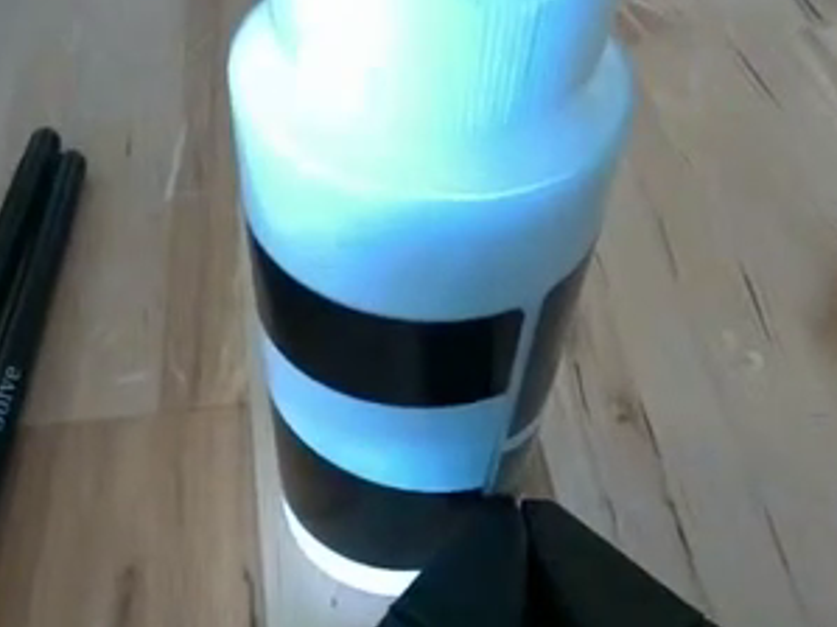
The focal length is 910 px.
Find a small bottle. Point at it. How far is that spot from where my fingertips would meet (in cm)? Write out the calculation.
Where the fingertips would meet: at (520, 557), depth ≈ 11.0 cm
Small bottle: at (426, 71), depth ≈ 6.4 cm
Forward = object depth - fingertip depth = 6.4 - 11.0 = -4.6 cm
Right of the fingertips ≈ -1.1 cm
Down from the fingertips ≈ -4.2 cm
Distance = sqrt(forward^2 + right^2 + down^2) = sqrt((-4.6)^2 + (-1.1)^2 + (-4.2)^2) = 6.3 cm
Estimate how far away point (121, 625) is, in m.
0.122
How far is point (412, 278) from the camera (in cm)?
7.6
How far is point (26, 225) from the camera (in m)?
0.159
